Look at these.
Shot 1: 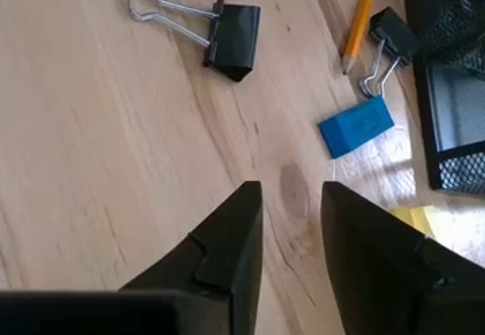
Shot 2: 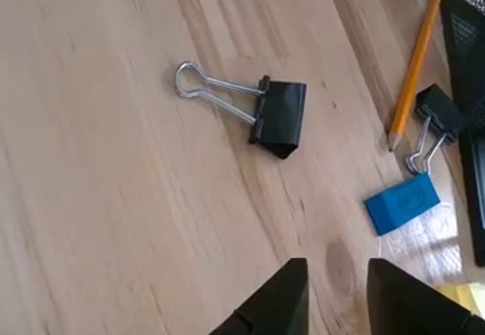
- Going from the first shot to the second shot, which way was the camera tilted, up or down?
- Up.
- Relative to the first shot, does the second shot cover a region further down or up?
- Up.
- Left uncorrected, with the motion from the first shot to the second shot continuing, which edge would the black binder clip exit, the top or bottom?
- Bottom.
